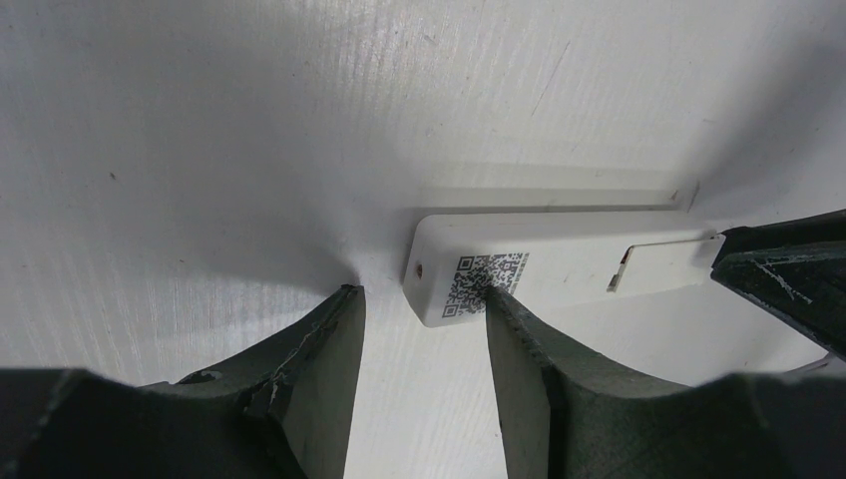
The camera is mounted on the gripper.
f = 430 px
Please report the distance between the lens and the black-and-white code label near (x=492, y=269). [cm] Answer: around 14.4 centimetres
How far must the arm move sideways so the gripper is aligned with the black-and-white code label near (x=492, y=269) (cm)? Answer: right: 2.2 centimetres
